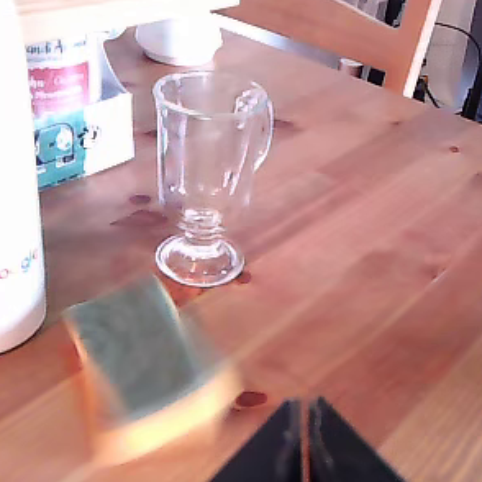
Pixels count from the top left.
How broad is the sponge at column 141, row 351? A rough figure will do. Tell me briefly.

73 millimetres wide.

